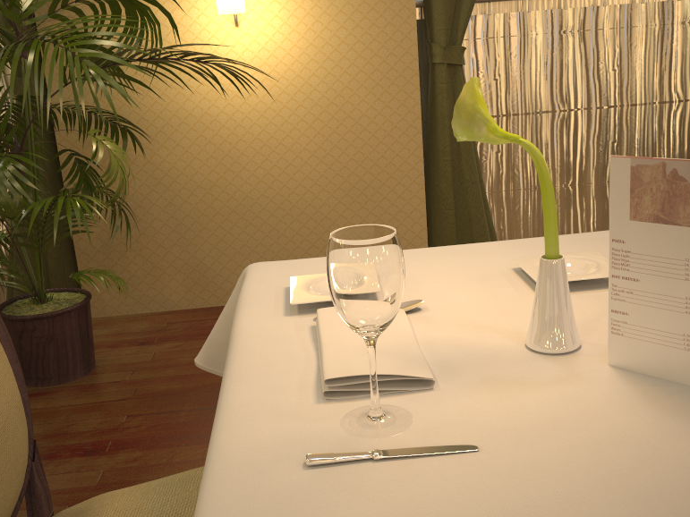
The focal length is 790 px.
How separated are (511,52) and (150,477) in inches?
101

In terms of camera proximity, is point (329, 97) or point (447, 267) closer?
point (447, 267)

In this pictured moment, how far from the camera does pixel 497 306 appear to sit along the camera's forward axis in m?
1.28

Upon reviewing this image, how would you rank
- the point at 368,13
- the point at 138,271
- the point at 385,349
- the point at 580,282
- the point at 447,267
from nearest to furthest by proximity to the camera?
the point at 385,349, the point at 580,282, the point at 447,267, the point at 368,13, the point at 138,271

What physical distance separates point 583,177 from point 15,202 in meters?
2.72

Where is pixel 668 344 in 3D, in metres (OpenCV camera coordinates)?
(0.39, 0.11, 0.96)

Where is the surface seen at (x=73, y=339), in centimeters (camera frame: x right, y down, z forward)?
(-103, 31, 303)

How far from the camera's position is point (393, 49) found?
11.7ft

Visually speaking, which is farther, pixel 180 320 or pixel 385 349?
pixel 180 320

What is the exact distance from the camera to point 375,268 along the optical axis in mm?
837

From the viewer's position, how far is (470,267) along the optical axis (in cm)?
150

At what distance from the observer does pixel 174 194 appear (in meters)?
3.66

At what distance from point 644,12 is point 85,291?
2.85 metres

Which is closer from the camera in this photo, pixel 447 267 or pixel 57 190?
pixel 447 267

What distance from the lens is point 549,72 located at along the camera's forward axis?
382 cm

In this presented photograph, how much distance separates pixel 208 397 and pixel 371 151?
1.44 metres

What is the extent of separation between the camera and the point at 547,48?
3.79 metres

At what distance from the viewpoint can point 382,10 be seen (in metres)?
3.51

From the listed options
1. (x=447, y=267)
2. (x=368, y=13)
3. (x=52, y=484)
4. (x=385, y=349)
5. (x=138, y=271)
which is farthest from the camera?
(x=138, y=271)

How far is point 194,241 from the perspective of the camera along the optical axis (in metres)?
3.72

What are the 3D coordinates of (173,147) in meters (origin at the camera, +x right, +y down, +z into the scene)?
(-0.78, -0.50, 3.60)

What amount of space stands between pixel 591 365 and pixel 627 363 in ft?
0.15

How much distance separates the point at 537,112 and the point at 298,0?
128cm
